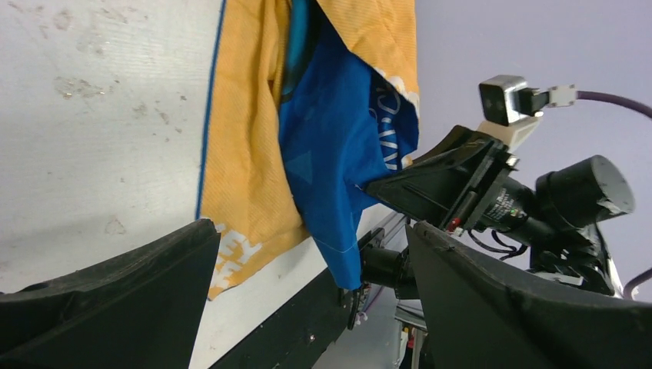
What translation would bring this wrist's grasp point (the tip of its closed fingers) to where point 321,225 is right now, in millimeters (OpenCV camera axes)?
(2, 18, 167)

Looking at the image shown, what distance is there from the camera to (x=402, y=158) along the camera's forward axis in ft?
1.086

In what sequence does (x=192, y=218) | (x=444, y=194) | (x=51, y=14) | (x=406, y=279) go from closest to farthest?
(x=51, y=14), (x=192, y=218), (x=444, y=194), (x=406, y=279)

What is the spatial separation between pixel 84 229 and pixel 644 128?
0.855 meters

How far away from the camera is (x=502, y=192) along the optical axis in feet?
1.049

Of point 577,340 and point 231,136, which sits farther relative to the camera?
point 231,136

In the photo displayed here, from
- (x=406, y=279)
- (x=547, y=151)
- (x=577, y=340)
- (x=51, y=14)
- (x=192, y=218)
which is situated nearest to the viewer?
(x=577, y=340)

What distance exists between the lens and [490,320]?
0.249 feet

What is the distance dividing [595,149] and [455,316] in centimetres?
75.2

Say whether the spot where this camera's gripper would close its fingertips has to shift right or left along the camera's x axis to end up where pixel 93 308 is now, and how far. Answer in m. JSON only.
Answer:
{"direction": "left", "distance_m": 0.044}

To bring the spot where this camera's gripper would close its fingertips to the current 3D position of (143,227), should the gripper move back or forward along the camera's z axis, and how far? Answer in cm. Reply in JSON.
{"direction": "forward", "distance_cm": 6.6}

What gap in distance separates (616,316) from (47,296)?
92mm

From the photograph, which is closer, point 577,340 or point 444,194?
point 577,340

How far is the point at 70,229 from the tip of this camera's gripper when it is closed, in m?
0.135

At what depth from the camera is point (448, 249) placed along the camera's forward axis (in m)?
0.105

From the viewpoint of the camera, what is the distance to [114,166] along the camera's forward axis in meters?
0.195

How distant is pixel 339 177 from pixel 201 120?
12.2 centimetres

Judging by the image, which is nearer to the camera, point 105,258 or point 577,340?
point 577,340

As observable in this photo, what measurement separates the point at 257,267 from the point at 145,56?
0.642ft

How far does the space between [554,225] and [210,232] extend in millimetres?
335

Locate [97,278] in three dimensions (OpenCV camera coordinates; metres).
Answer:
(-0.055, 0.022, 0.080)

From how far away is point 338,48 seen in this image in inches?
11.56

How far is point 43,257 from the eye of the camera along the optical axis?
16.8 centimetres

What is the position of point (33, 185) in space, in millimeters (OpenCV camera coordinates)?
(-143, -2, 161)

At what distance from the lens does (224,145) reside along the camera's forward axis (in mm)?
264

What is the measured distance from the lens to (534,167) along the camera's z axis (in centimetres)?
70.2

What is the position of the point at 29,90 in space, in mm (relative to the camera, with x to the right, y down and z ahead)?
(-140, -47, 156)
